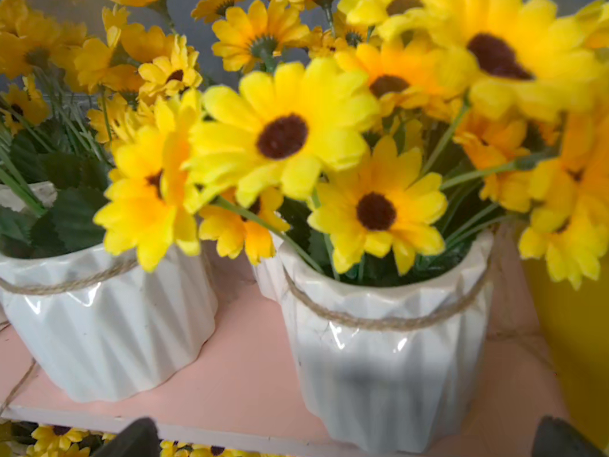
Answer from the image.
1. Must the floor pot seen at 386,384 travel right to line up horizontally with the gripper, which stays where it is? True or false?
false
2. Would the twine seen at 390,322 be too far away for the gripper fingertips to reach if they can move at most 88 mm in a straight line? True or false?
false
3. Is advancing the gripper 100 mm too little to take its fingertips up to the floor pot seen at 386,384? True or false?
false
